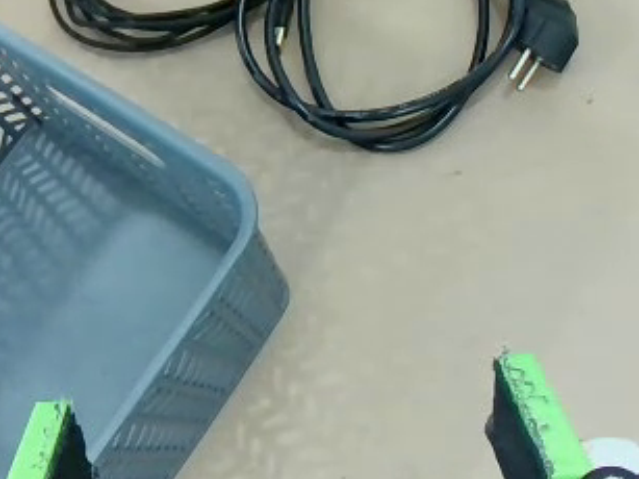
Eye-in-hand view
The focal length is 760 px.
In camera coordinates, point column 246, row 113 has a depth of 16.8 in.
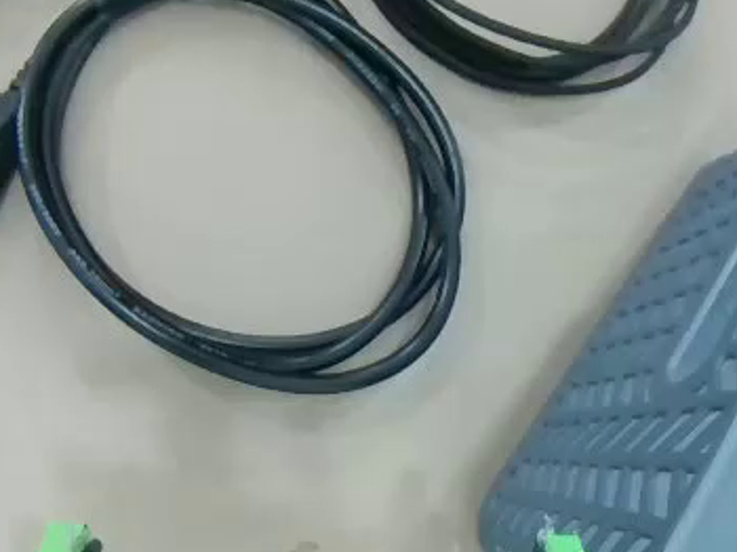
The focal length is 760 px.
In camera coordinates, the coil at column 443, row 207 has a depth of 10.3 in.
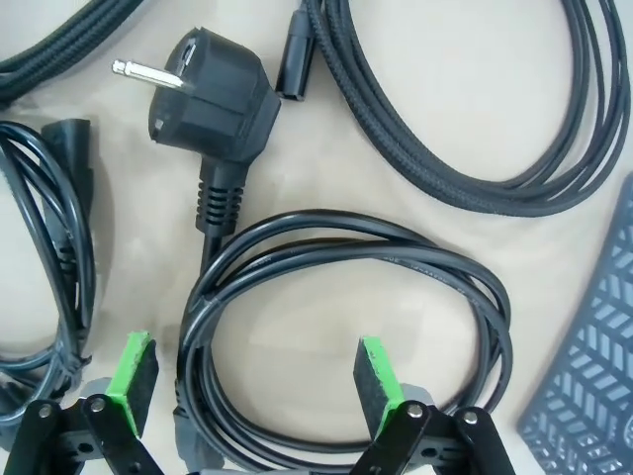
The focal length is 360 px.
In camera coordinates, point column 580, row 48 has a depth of 5.2 in.
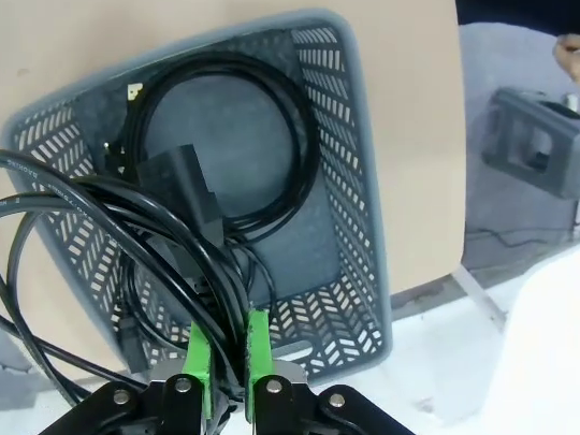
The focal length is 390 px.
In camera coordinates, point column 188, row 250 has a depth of 4.9 in.
